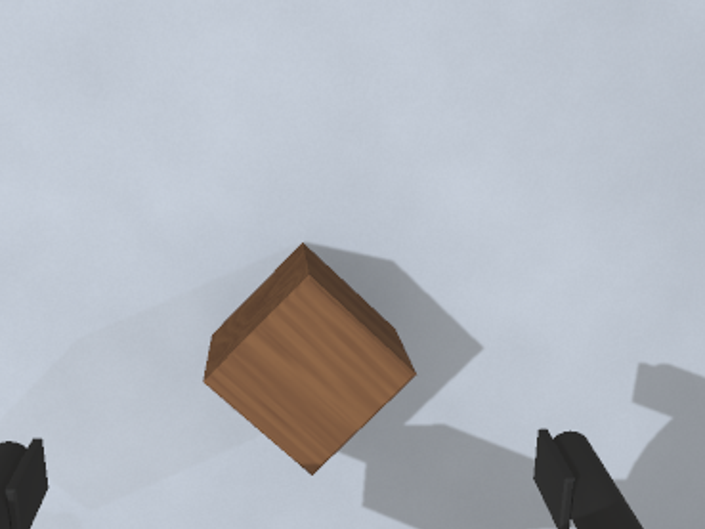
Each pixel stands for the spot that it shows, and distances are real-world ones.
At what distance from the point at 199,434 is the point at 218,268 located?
0.047 metres

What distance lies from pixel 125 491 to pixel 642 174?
0.529ft

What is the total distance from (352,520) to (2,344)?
0.106 metres

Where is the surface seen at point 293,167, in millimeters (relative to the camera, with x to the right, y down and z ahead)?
(-15, -24, 210)

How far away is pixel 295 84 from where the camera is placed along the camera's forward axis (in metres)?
0.205

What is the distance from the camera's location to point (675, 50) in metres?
0.212

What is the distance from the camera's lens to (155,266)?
21.3cm

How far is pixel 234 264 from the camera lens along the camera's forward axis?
0.214 m

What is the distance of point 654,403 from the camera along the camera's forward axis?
236 mm

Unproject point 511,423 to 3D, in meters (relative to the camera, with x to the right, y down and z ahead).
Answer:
(0.043, 0.044, 0.233)

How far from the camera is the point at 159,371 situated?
0.720 feet

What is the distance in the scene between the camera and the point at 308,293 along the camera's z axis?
183 mm

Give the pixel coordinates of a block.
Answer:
(306, 359)

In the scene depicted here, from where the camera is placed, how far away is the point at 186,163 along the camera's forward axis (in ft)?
0.679
